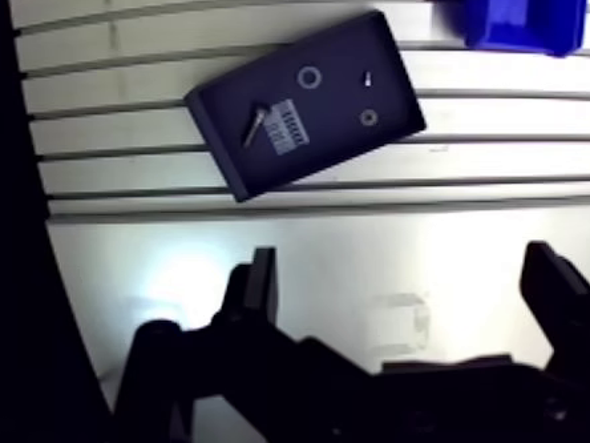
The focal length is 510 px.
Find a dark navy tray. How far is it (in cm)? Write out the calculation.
Position in the image: (328, 84)
Edges: (209, 145), (405, 67)
Apparent size = sqrt((405 - 209)^2 + (145 - 67)^2) = 211 px
Actual size ≈ 20.9 cm
Depth = focal length * actual size / apparent size = 510 * 20.9 / 211 = 50.5 cm
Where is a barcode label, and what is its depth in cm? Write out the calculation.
Position in the image: (286, 131)
Edges: (274, 106), (294, 149)
Apparent size = sqrt((294 - 274)^2 + (149 - 106)^2) = 47 px
Actual size ≈ 5.0 cm
Depth = focal length * actual size / apparent size = 510 * 5.0 / 47 = 54.3 cm
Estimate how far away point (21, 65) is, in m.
0.491
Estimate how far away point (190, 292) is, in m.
0.595
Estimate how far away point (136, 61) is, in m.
0.498
